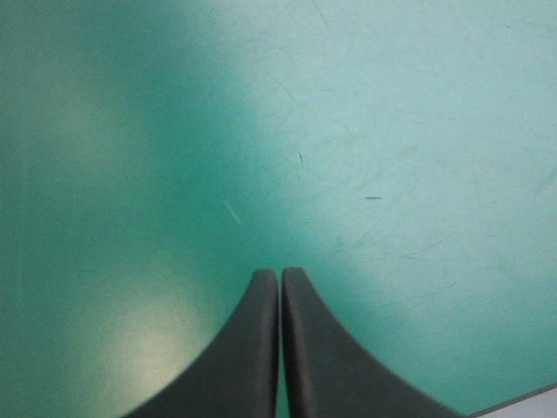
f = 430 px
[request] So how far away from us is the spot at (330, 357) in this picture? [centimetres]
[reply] around 7.5 centimetres
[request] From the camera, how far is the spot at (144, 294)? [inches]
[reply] around 10.5 inches
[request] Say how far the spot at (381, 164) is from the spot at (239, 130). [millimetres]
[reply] around 92 millimetres
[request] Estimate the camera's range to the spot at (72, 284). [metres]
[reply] around 0.272 metres
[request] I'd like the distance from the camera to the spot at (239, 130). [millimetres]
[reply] around 277 millimetres
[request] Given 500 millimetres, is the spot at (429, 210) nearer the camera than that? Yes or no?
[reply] yes
